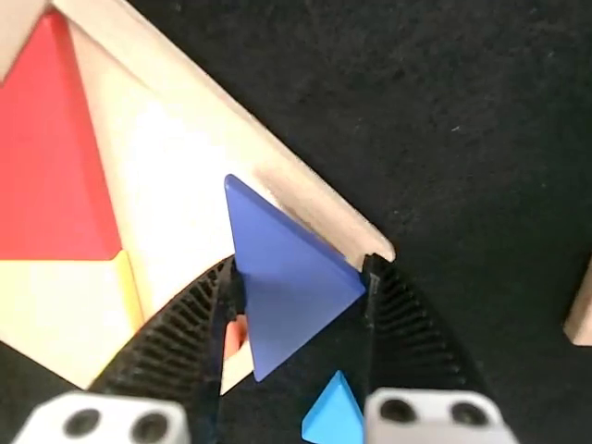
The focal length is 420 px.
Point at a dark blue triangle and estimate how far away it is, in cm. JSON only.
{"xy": [287, 286], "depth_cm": 12.5}
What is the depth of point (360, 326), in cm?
15.9
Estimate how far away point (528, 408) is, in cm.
17.9
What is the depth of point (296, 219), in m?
0.135
